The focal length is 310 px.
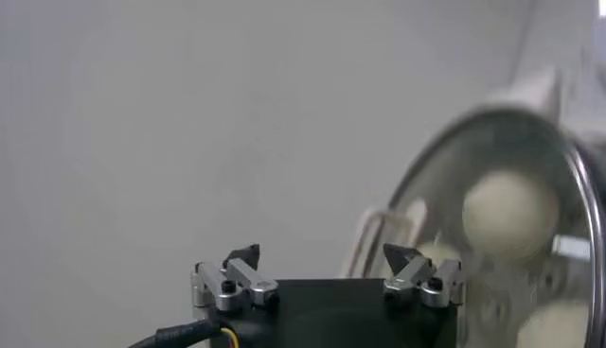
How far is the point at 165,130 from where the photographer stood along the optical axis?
546 mm

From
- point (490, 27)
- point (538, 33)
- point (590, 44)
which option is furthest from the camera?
point (490, 27)

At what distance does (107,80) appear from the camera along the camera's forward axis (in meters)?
0.540

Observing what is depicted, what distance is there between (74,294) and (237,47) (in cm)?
51.8

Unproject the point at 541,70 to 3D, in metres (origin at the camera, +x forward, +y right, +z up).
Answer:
(0.496, 0.379, 0.172)

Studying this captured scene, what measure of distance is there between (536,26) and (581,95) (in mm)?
207

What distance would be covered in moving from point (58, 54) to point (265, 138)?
387 millimetres

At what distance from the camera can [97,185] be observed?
1.765 ft

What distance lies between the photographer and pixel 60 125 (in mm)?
534

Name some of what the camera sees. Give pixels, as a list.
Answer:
- baozi [509,213]

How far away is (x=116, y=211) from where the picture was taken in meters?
0.540

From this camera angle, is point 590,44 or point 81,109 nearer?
point 590,44

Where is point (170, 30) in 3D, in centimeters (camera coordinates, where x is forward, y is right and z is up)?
(54.8, -24.0, 26.0)

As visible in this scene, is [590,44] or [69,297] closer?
[590,44]

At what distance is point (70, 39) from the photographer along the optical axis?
537 mm

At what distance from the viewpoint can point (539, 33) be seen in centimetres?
52.5

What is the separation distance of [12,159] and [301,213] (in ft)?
1.658

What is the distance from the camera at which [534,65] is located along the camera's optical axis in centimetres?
51.5
